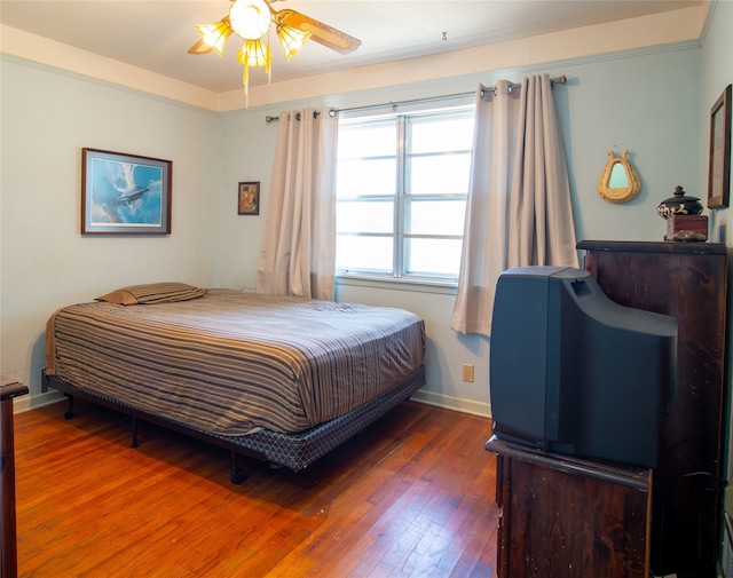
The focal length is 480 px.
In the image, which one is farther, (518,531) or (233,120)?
(233,120)

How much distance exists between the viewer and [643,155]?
2795mm

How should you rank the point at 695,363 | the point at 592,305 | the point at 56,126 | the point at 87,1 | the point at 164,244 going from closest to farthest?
the point at 592,305 < the point at 695,363 < the point at 87,1 < the point at 56,126 < the point at 164,244

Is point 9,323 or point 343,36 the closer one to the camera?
point 343,36

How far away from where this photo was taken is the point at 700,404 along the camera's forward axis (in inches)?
62.5

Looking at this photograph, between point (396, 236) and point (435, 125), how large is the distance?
2.81 ft

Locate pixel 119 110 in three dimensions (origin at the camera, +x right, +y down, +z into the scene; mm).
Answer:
(-1912, -1384, 3742)

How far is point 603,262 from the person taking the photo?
5.41ft

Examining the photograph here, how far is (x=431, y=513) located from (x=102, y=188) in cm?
323

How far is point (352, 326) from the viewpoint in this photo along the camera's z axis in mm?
2773

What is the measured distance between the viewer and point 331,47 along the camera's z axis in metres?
2.46

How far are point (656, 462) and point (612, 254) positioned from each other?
721mm

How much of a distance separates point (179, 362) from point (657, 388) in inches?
84.7

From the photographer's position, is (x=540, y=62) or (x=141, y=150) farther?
(x=141, y=150)

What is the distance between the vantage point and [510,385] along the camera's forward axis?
49.9 inches

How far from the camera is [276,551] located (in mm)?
1874

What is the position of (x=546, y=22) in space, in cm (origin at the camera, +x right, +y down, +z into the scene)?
(106, -157, 285)

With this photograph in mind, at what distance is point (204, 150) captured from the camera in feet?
14.6

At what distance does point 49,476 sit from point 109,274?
1777 millimetres

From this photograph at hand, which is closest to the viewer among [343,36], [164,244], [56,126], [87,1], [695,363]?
[695,363]

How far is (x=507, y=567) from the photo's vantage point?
1330 mm

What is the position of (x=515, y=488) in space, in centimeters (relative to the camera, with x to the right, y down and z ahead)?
(40, 54, 131)

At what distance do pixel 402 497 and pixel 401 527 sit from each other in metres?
0.24
